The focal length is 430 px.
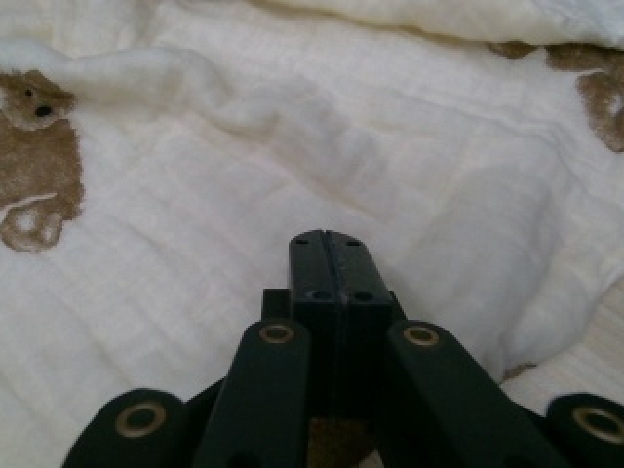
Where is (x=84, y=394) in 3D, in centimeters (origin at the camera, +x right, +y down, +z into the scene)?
(-5.8, 4.1, 10.3)

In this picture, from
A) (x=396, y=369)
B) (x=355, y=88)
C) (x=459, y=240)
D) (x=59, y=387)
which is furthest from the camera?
(x=355, y=88)

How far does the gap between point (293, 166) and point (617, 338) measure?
0.10 m

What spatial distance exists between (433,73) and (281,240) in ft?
0.27

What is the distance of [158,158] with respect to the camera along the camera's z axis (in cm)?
13.2

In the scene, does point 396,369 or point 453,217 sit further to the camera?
point 453,217

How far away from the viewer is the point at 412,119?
0.14 m

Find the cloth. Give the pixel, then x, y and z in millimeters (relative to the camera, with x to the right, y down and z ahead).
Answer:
(209, 195), at (-31, -12, 127)

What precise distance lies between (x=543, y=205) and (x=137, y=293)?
12.0 cm

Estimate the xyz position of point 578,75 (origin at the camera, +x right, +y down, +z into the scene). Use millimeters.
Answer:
(90, -54, 151)

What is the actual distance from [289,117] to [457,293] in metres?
0.07

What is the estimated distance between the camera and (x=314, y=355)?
7.3 centimetres

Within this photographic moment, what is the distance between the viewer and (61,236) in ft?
0.39

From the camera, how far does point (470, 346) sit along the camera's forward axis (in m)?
0.11

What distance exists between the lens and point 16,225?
12.1 centimetres

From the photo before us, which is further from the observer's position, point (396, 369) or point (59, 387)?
point (59, 387)

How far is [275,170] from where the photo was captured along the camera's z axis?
0.13 metres

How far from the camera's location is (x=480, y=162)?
0.444 feet
